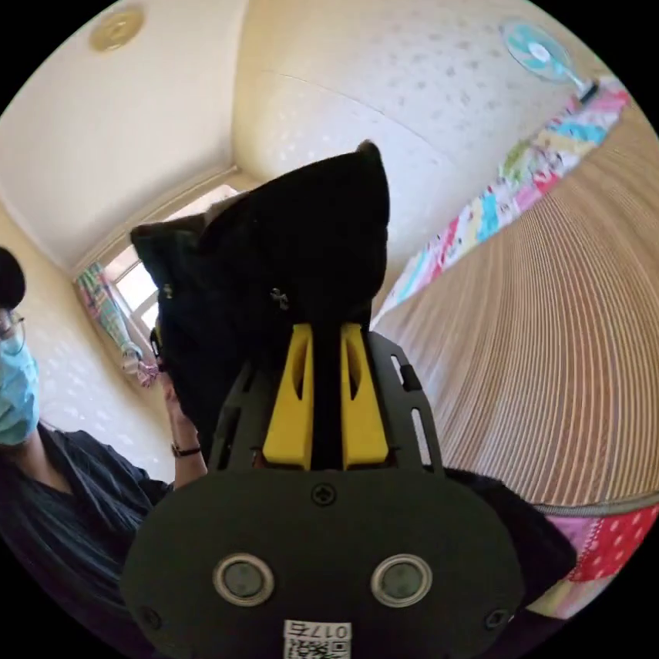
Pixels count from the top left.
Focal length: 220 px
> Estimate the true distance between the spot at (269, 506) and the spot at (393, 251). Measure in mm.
1997 millimetres.
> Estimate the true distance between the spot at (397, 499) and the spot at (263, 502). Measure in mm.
33 millimetres.
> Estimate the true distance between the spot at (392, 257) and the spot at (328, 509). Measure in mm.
2031 millimetres.
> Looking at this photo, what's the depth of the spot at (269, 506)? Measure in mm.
41 millimetres.
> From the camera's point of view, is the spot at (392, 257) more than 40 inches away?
Yes.
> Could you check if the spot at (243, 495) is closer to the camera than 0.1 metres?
Yes.
